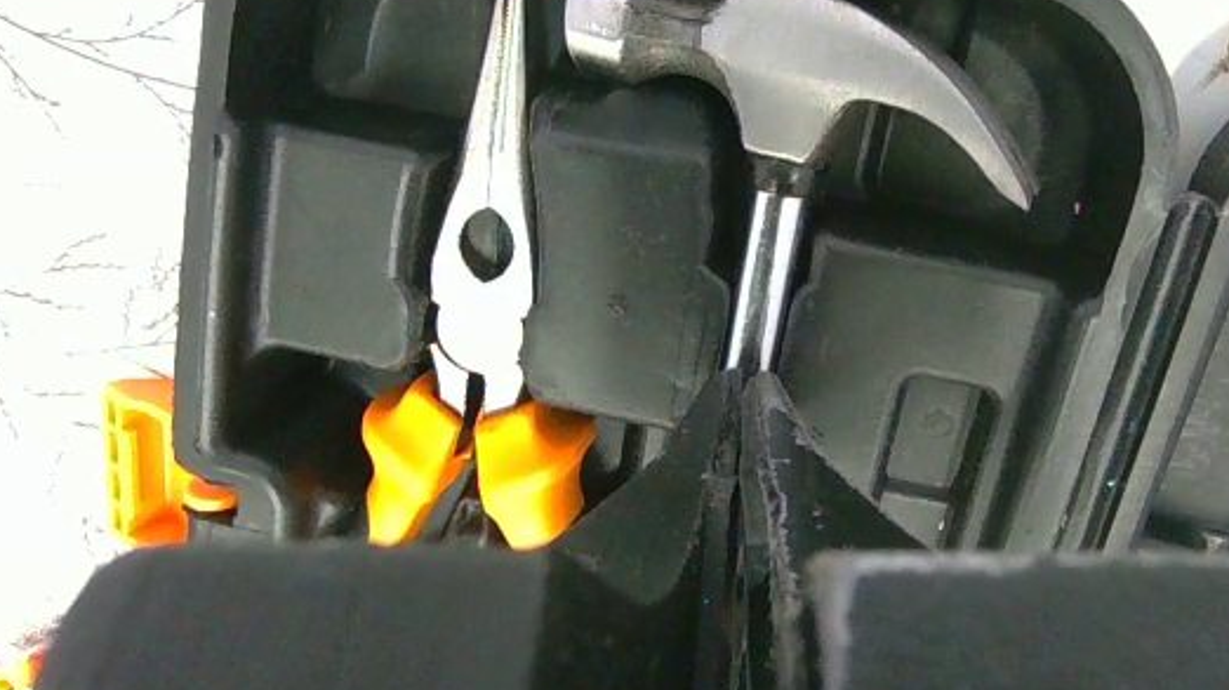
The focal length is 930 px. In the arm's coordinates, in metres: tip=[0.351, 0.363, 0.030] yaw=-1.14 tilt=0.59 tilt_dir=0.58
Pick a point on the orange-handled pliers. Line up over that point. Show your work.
Orange-handled pliers: pixel (464, 413)
Where the gripper would land: (759, 331)
Gap right in the image ≈ -0.050 m
Gap up in the image ≈ -0.008 m
Image right, in the arm's axes = (cos(yaw), sin(yaw)) = (cos(-1.14), sin(-1.14)) = (0.418, -0.909)
Image up, in the arm's axes = (-sin(yaw), cos(yaw)) = (0.909, 0.418)
Move = gap right · image right + gap up · image up = -0.050 · (0.418, -0.909) + (-0.008) · (0.909, 0.418) = (-0.028, 0.042) m
Goal = tip + move = (0.351, 0.363) + (-0.028, 0.042) = (0.323, 0.405) m
Distance to move = √((-0.028)² + 0.042²) = 0.050 m
Lined up to begin with (within 0.02 m)? 0.050 ≥ 0.02, so no
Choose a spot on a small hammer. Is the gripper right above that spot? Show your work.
Small hammer: pixel (789, 52)
Where the gripper would land: (759, 331)
Gap right in the image ≈ 0.007 m
Gap up in the image ≈ 0.054 m
Image right, in the arm's axes = (cos(yaw), sin(yaw)) = (cos(-1.14), sin(-1.14)) = (0.418, -0.909)
Image up, in the arm's axes = (-sin(yaw), cos(yaw)) = (0.909, 0.418)
Move = gap right · image right + gap up · image up = 0.007 · (0.418, -0.909) + 0.054 · (0.909, 0.418) = (0.052, 0.016) m
Goal = tip + move = (0.351, 0.363) + (0.052, 0.016) = (0.403, 0.379) m
Distance to move = √(0.052² + 0.016²) = 0.054 m
Lined up (within 0.02 m)? 0.054 ≥ 0.02, so no
